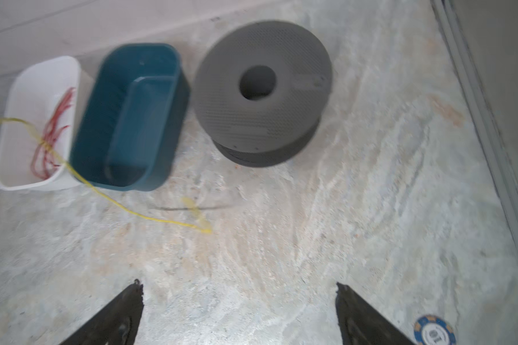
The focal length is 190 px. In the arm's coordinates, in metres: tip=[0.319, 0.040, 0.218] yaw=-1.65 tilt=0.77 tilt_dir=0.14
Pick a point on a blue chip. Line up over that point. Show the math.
Blue chip: pixel (434, 331)
Where the gripper would land: (264, 261)
Offset right in the image ≈ 0.201 m
Offset up in the image ≈ -0.073 m
Image right, in the arm's axes = (cos(yaw), sin(yaw)) = (cos(-1.65), sin(-1.65)) = (-0.079, -0.997)
Image up, in the arm's axes = (-sin(yaw), cos(yaw)) = (0.997, -0.079)
Move = offset right × image right + offset up × image up = 0.201 × (-0.079, -0.997) + (-0.073) × (0.997, -0.079) = (-0.089, -0.195) m
New position = tip + move = (0.319, 0.040) + (-0.089, -0.195) = (0.230, -0.155) m
Distance to move = √((-0.089)² + (-0.195)²) = 0.214 m
Lined up before moving (within 0.02 m)? 0.214 ≥ 0.02, so no
